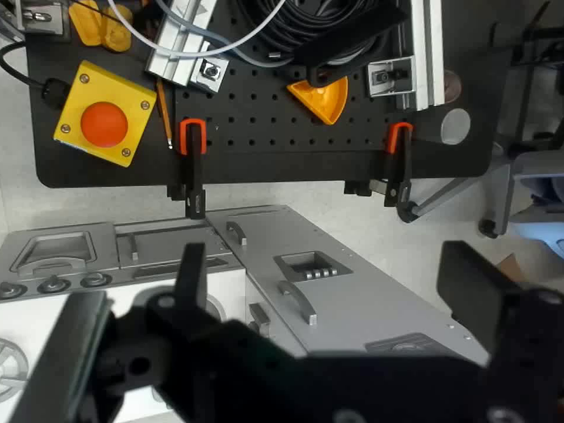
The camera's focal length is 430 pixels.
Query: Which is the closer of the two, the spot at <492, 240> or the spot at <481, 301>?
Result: spot at <481, 301>
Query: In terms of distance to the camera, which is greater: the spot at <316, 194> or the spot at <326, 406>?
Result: spot at <316, 194>
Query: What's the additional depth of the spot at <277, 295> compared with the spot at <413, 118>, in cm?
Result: 20.1
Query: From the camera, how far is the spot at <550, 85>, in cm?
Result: 158.7
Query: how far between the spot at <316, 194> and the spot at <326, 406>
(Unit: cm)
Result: 130.9
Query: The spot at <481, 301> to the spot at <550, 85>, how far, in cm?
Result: 175.0
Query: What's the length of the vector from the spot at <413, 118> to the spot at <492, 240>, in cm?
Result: 138.8
